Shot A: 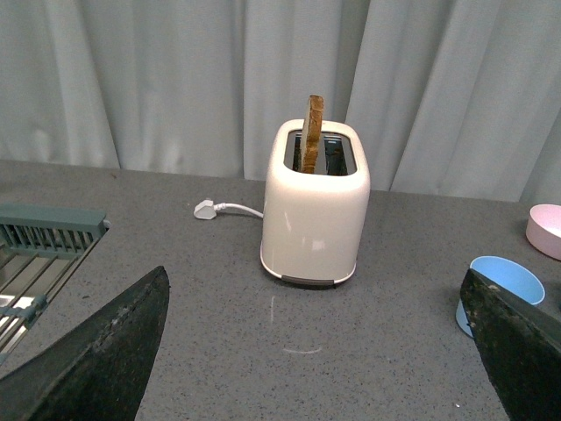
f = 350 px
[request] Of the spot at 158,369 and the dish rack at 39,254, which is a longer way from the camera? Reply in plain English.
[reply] Seen from the camera, of the spot at 158,369 and the dish rack at 39,254 the further one is the dish rack at 39,254.
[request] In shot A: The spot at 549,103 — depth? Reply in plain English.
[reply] Looking through the camera, the spot at 549,103 is about 60.8 cm away.
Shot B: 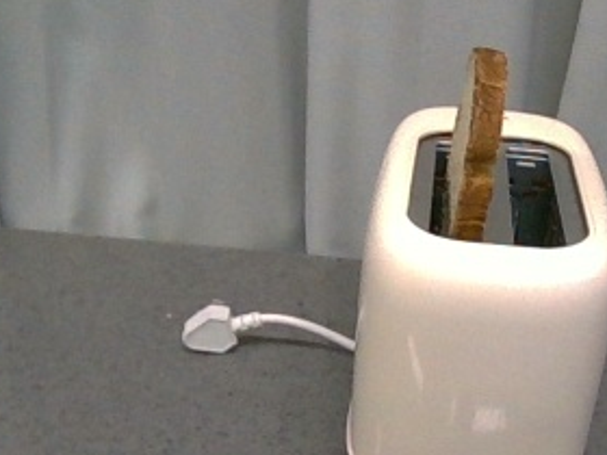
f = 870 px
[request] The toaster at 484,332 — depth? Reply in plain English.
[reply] The toaster at 484,332 is at a depth of 39.9 cm.
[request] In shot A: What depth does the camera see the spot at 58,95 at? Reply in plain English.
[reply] The distance between the lens and the spot at 58,95 is 68.7 cm.
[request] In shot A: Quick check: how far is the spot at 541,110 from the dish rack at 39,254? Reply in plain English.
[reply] Going straight from the spot at 541,110 to the dish rack at 39,254 covers 91.4 cm.
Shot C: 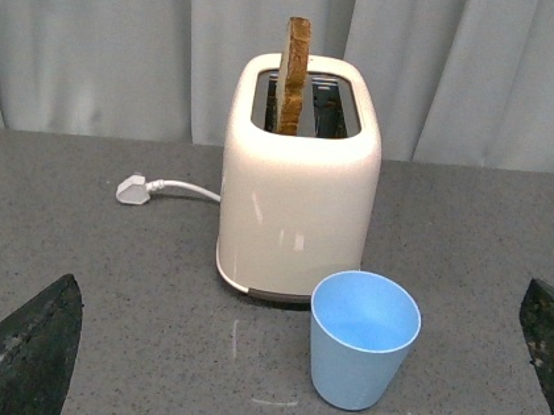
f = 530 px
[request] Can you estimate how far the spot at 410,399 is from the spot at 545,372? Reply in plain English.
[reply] Between the spot at 545,372 and the spot at 410,399, the distance is 35.6 cm.
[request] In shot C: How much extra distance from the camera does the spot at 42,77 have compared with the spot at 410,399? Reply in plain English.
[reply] Relative to the camera, the spot at 42,77 is deeper than the spot at 410,399 by 27.2 cm.
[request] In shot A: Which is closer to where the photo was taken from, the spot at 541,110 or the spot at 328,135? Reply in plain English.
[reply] Of the spot at 541,110 and the spot at 328,135, the lower depth value goes to the spot at 328,135.
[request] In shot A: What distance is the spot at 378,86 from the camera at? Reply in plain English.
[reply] The distance between the lens and the spot at 378,86 is 59.7 cm.
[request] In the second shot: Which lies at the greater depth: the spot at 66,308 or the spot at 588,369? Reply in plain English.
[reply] Of the spot at 66,308 and the spot at 588,369, the one sitting further away is the spot at 66,308.
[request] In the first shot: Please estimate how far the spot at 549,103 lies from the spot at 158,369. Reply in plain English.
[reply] The distance separating the spot at 549,103 and the spot at 158,369 is roughly 74.2 cm.
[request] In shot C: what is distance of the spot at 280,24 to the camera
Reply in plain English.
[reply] Along the camera's viewing axis, the spot at 280,24 is 62.6 cm out.
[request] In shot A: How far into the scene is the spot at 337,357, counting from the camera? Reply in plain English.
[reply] Along the camera's viewing axis, the spot at 337,357 is 40.0 cm out.
